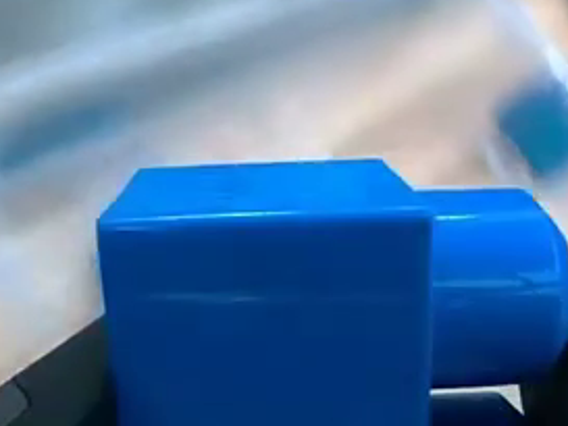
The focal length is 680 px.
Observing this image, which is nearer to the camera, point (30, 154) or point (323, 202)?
point (323, 202)

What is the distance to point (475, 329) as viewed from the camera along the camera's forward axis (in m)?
0.082

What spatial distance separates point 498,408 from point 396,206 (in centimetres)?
4.0

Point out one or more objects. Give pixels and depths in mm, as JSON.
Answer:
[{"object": "large blue block", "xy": [267, 335], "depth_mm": 75}]

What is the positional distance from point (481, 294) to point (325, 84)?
37.7 centimetres

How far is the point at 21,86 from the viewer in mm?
363

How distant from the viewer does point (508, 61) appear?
52.8cm

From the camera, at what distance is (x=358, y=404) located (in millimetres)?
78

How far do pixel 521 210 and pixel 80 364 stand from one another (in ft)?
0.192

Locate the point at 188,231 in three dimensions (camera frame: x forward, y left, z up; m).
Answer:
(0.072, 0.010, -0.002)

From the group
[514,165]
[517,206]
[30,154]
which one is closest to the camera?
[517,206]

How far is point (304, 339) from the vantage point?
0.076 m

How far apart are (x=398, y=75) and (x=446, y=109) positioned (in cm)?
4.2

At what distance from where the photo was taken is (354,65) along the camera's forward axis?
46.4 centimetres

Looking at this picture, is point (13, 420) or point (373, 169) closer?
point (13, 420)

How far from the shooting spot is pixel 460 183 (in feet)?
1.489

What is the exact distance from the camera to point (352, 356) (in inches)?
3.00

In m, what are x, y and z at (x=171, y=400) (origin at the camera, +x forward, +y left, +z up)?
(0.077, 0.013, -0.021)
